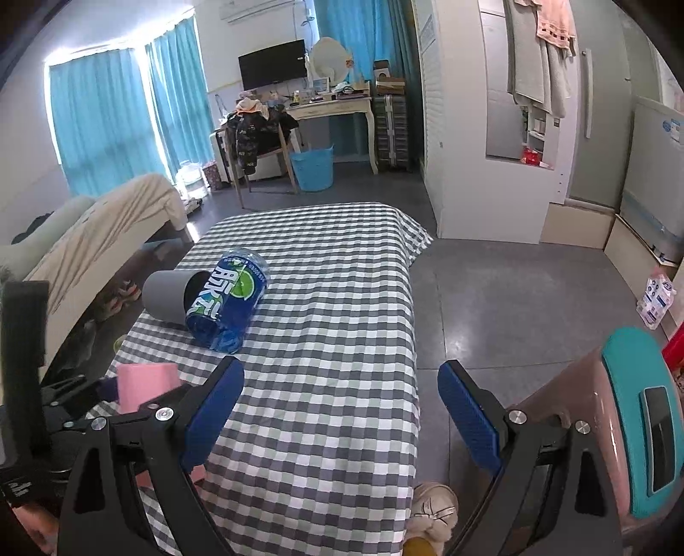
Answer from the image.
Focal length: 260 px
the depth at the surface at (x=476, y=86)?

About 74.4 cm

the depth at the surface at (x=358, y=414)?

About 20.1 cm

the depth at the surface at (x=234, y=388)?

About 9.8 cm

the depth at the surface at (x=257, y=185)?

About 237.3 cm

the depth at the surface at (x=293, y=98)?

About 205.9 cm

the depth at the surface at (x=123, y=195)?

About 106.1 cm

